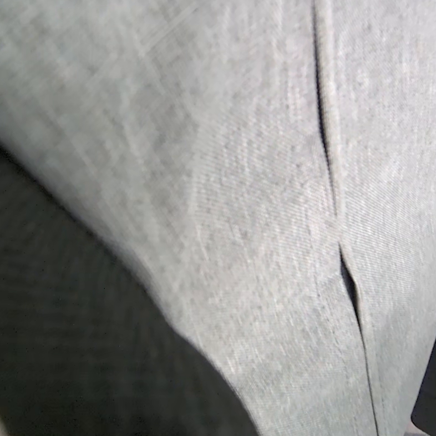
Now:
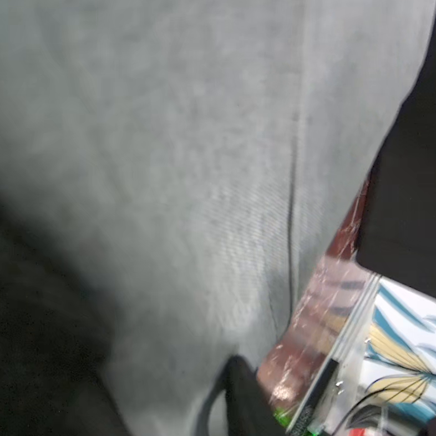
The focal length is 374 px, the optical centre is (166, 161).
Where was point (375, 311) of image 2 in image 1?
out of view
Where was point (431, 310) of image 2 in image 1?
out of view
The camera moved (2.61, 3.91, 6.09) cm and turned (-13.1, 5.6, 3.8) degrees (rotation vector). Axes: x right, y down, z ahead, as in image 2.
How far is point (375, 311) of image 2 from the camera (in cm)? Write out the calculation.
Match in image 1: out of view, so can't triangulate
Estimated depth: about 62.0 cm
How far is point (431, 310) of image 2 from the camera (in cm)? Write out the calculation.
Match in image 1: out of view, so can't triangulate
Estimated depth: about 55.8 cm
